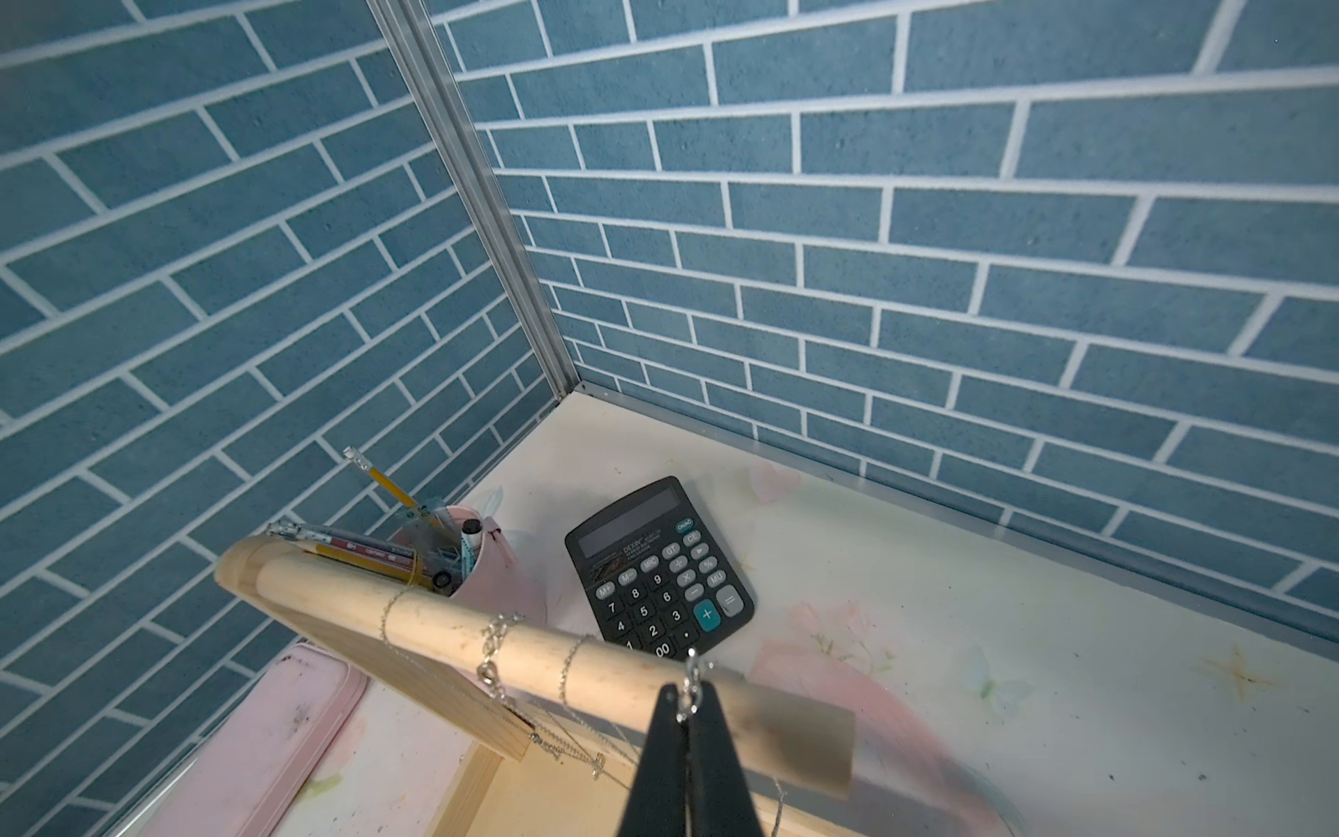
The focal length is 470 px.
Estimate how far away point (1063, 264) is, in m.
0.274
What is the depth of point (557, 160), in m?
0.454
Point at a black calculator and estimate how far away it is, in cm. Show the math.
Position in the image: (667, 594)
Edges: (596, 615), (718, 541)
Apparent span = √((718 − 596)² + (615 − 541)²) = 143 px
True span ≈ 12.0 cm
Depth = focal length × true span / apparent span = 470 × 12.0 / 143 = 39.4 cm
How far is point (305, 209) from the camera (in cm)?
41.8
